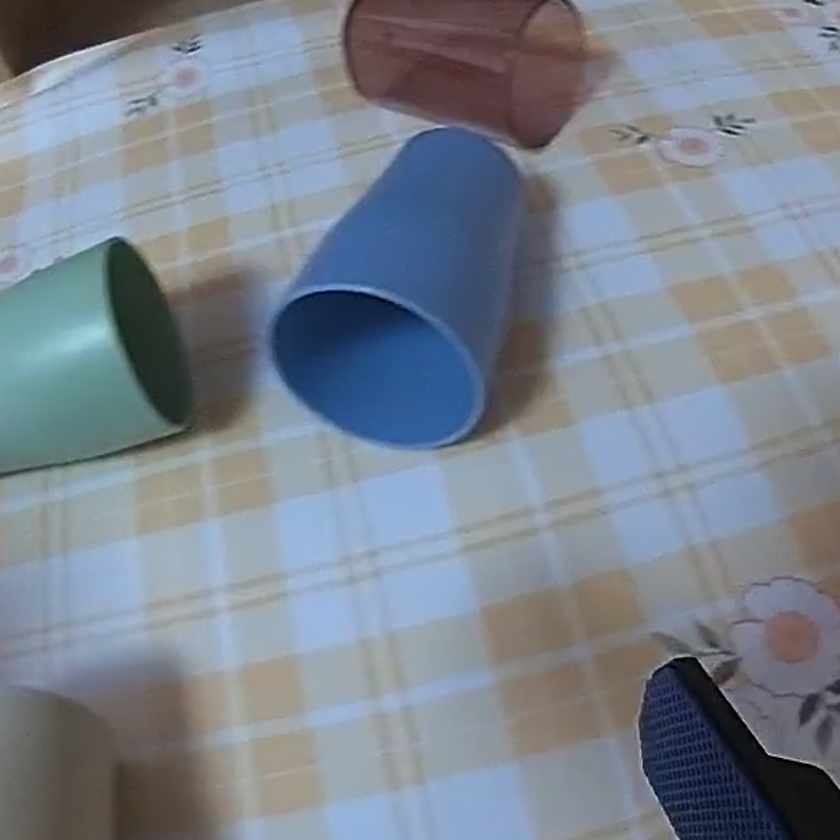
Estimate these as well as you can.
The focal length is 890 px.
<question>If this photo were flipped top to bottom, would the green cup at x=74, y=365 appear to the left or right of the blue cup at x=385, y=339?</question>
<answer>Left</answer>
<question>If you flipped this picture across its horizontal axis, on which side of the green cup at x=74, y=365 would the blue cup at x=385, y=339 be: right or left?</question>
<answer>Right</answer>
